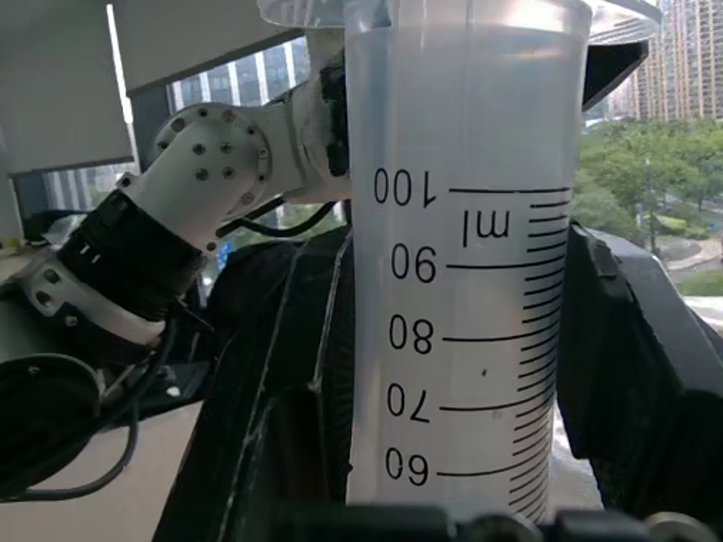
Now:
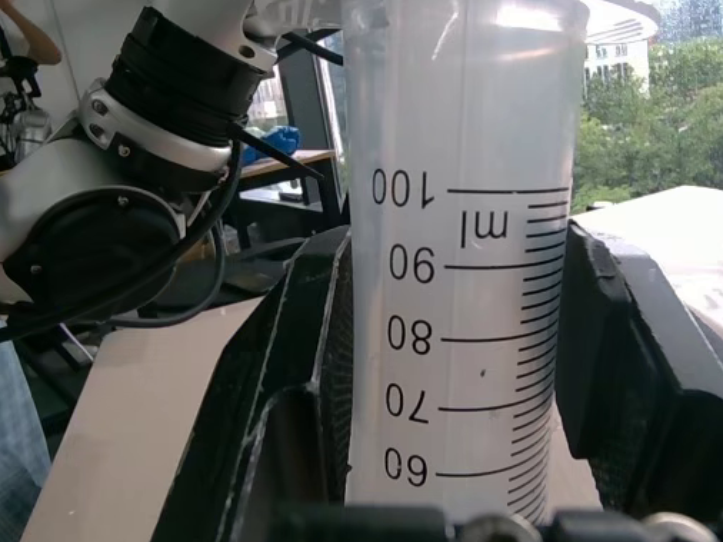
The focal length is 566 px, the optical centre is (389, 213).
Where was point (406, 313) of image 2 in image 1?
moved
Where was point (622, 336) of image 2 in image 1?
on the gripper
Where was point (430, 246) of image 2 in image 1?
moved
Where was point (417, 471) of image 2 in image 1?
moved
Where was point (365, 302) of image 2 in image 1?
moved
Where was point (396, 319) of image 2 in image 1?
moved
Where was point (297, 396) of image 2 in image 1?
on the gripper
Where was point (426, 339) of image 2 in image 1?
moved
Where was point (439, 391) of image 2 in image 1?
moved
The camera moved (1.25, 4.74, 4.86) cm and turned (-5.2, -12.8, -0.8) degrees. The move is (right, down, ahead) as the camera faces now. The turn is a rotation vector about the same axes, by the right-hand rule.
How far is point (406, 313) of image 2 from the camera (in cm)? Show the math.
Same point in image 1: it moved, so can't triangulate
Depth by eye ≈ 7.7 cm
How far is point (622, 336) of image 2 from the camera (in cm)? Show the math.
Same point in image 1: it moves with the camera, so can't triangulate
Depth by eye ≈ 6.7 cm
